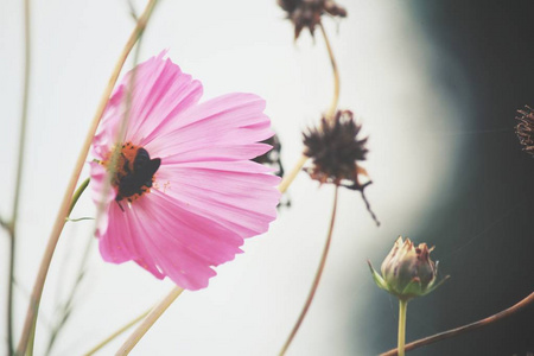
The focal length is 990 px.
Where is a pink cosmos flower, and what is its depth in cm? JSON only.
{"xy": [180, 176], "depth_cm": 28.3}
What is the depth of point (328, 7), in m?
0.27
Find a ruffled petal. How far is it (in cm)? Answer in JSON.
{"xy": [169, 240], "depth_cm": 26.6}
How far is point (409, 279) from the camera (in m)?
0.29
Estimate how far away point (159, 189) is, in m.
0.28
